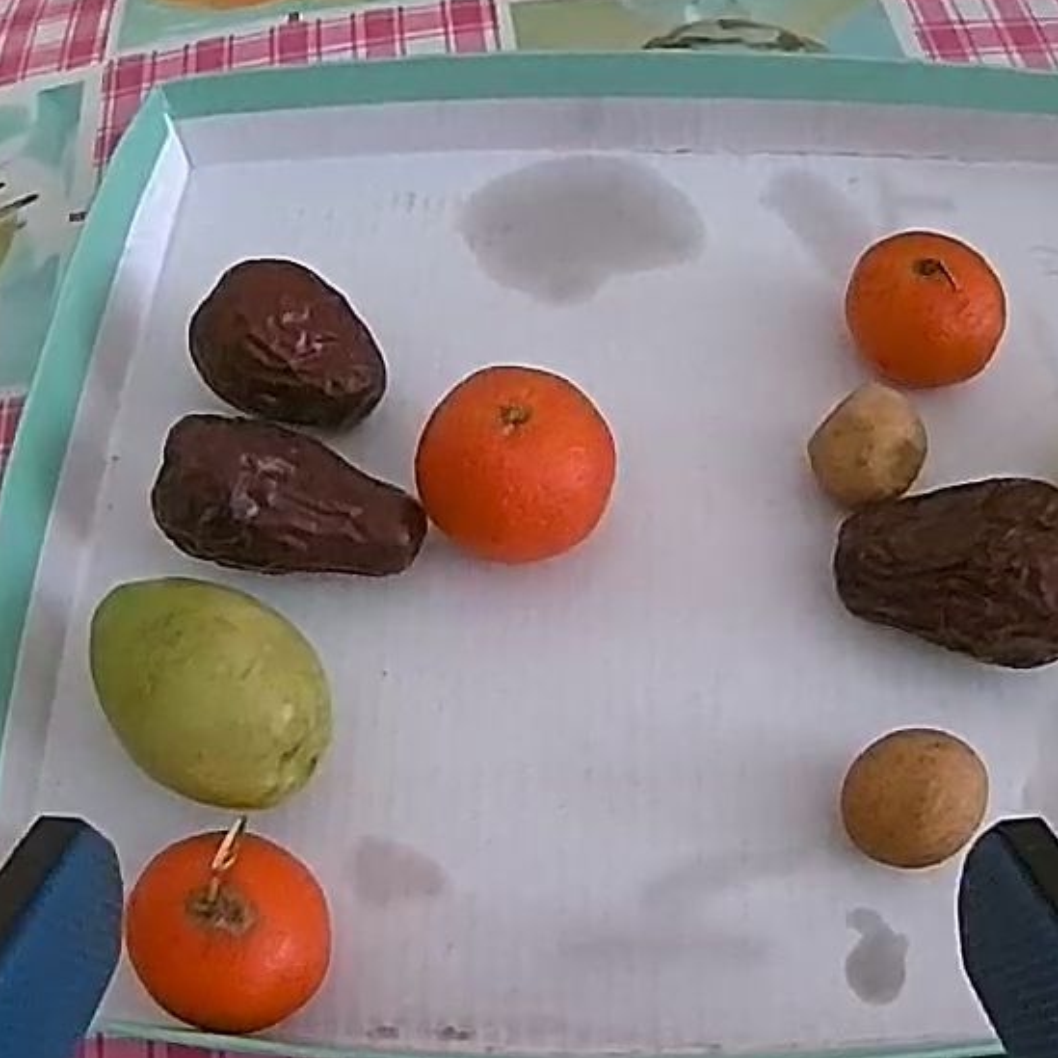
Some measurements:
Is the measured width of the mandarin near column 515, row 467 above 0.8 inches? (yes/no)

Yes

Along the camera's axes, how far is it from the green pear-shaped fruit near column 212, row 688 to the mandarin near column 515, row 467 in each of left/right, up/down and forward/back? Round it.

Right: 2 inches, up: 2 inches and forward: 1 inch

